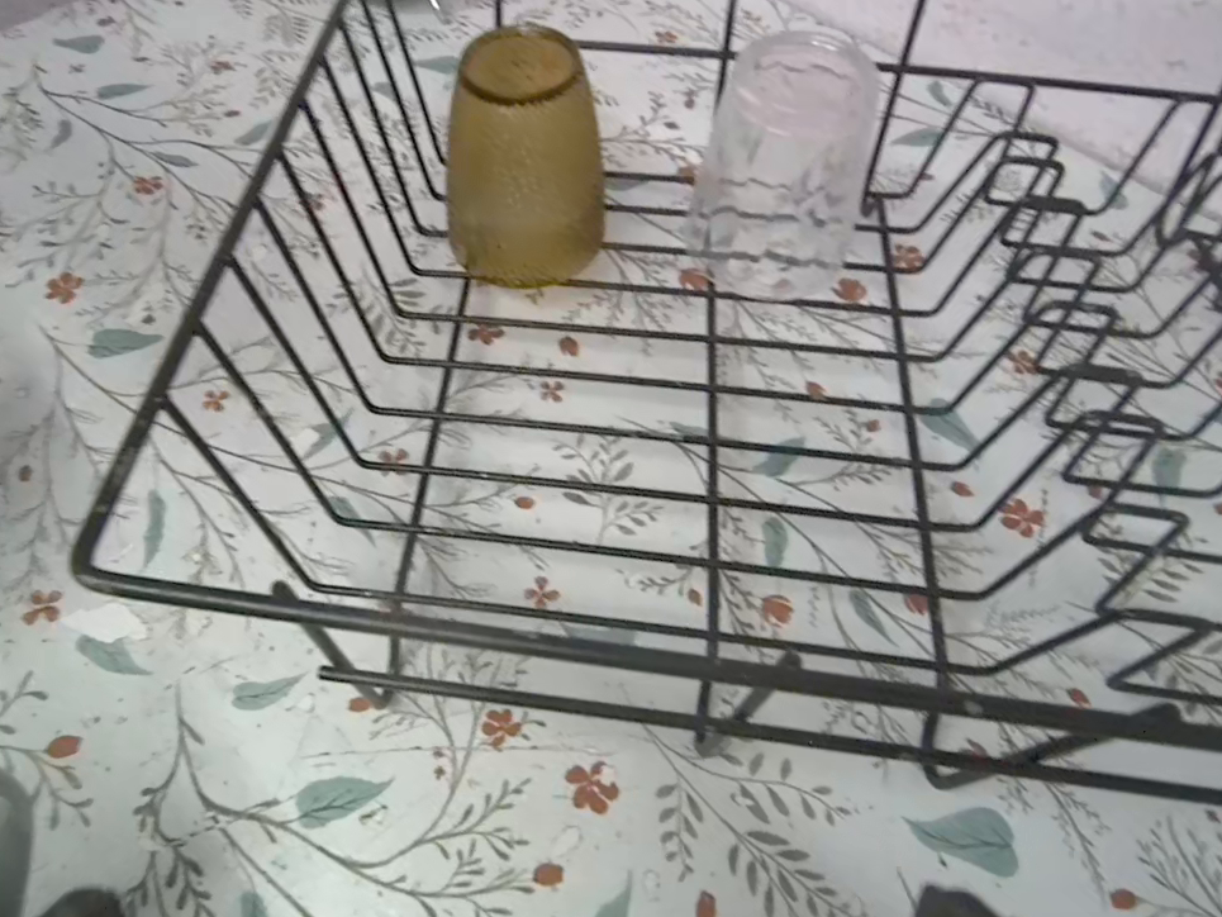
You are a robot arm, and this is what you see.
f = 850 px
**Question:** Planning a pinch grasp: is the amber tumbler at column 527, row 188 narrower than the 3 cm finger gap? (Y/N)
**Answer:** N

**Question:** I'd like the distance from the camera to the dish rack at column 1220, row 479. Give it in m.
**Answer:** 0.350 m

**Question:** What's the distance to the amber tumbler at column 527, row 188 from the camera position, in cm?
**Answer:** 34.6 cm

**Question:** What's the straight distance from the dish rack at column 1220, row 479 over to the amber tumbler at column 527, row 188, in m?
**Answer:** 0.307 m

